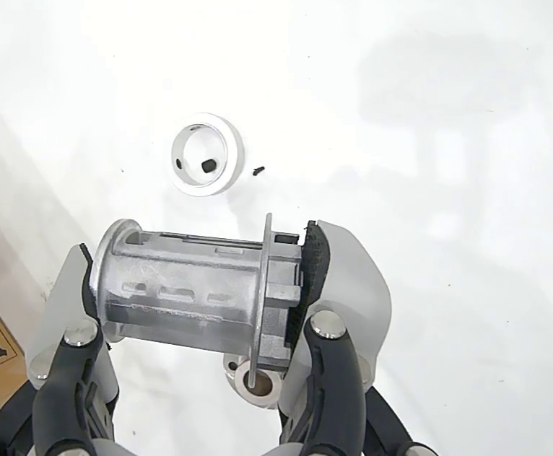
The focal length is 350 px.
As the crow flies, the point at (x=212, y=369) to the tiny black screw @ (x=260, y=169) is 14.2 cm.
The depth of the tiny black screw @ (x=260, y=169) is 21.3 cm.
Of the point at (x=29, y=79) and the point at (x=451, y=296), the lower depth value goes to the point at (x=451, y=296).
